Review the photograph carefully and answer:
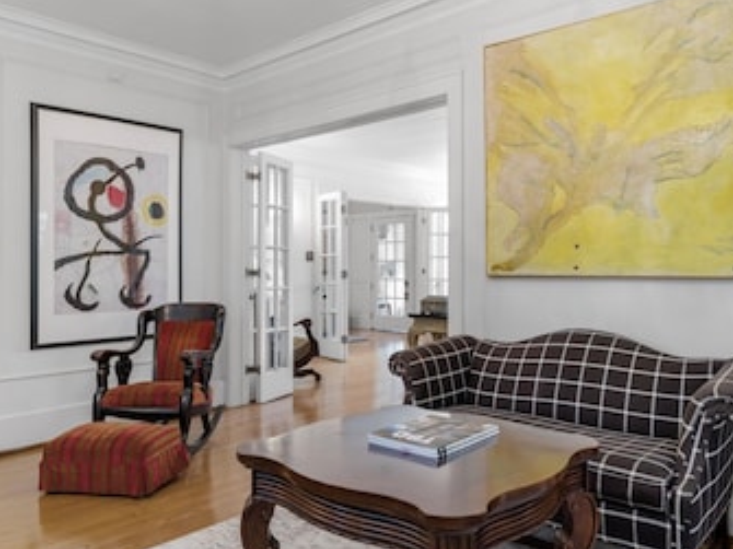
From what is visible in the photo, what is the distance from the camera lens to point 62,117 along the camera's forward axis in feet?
13.6

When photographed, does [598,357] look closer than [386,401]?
Yes

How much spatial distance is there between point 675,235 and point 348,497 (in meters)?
2.02

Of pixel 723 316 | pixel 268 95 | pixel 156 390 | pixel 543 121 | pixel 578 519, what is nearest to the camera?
pixel 578 519

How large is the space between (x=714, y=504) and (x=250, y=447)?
161cm

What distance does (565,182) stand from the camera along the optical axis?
3025mm

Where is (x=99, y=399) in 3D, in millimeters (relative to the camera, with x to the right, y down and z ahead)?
(-1607, 750, 3697)

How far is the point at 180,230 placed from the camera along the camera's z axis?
479 cm

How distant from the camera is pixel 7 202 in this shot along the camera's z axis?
3937 mm

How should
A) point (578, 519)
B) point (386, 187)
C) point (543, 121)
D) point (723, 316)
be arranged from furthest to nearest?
point (386, 187) → point (543, 121) → point (723, 316) → point (578, 519)

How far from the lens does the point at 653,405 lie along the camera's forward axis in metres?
2.53

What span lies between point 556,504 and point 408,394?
1.24 meters

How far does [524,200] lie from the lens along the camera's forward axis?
3.18 m

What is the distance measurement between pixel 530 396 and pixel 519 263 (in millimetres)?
720

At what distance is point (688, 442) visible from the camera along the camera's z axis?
6.39 ft

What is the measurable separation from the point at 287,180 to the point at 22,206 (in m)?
2.23

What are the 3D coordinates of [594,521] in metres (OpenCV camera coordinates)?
(0.64, 0.69, 1.73)

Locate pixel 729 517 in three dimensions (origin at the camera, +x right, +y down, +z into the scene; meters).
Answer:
(1.52, 1.02, 2.58)

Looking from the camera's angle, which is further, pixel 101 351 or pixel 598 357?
pixel 101 351

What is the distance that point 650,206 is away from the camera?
2.76 meters

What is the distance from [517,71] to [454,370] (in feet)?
5.19

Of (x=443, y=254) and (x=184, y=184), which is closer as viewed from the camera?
(x=184, y=184)

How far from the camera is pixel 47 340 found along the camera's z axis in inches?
161
